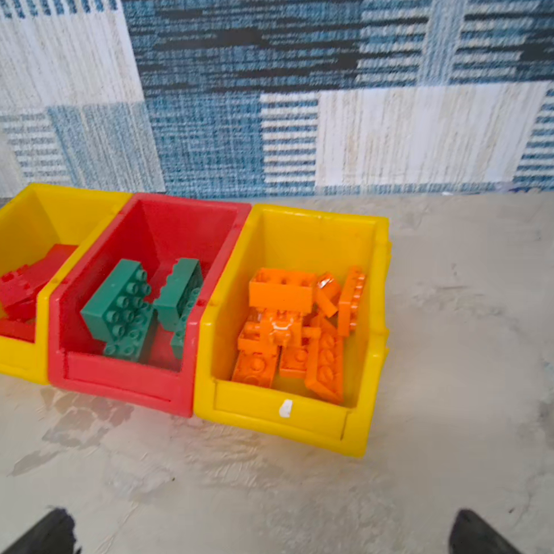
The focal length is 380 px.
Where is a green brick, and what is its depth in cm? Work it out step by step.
Location: (115, 302)
Opposite edges: (93, 336), (144, 271)
Size in pixels = √((144 - 93)² + (336 - 271)²) = 83 px
Physical size ≈ 6.6 cm
Depth = focal length · physical size / size in pixels = 380 · 6.6 / 83 = 30.2 cm
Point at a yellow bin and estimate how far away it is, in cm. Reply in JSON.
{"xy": [289, 238], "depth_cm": 35.1}
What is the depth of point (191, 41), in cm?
42.3
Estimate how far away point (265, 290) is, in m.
0.287
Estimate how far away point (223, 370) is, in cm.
28.4
